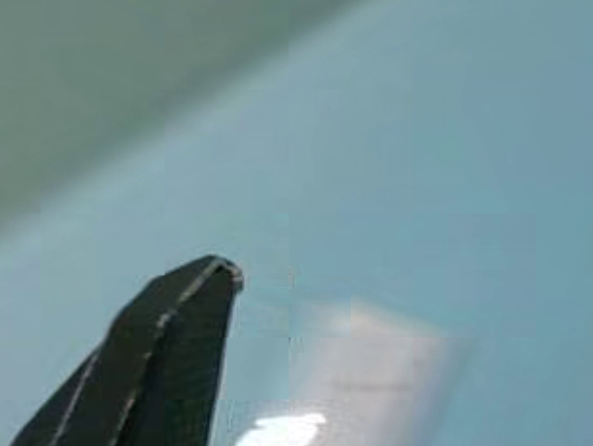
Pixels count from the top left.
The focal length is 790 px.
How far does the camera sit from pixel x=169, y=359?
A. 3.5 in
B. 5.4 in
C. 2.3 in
A. 3.5 in

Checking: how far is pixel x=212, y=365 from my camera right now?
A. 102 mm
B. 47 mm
A. 102 mm

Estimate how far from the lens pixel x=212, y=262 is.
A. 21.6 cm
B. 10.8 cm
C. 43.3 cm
B. 10.8 cm

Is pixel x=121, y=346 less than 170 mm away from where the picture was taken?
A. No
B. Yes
B. Yes

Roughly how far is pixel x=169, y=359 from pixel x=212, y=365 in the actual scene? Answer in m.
0.014 m

